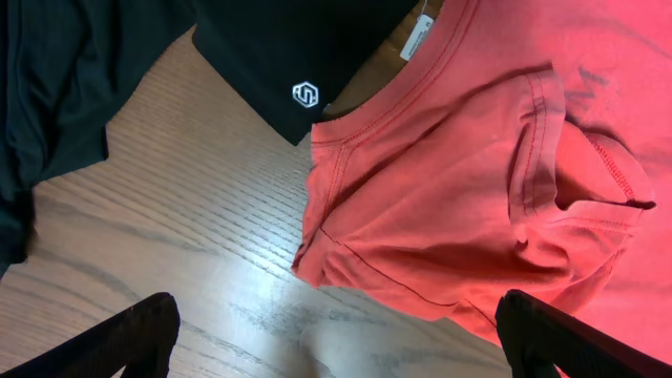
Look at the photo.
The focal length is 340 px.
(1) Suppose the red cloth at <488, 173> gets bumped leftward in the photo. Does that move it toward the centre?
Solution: yes
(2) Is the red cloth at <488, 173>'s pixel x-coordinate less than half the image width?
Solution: no
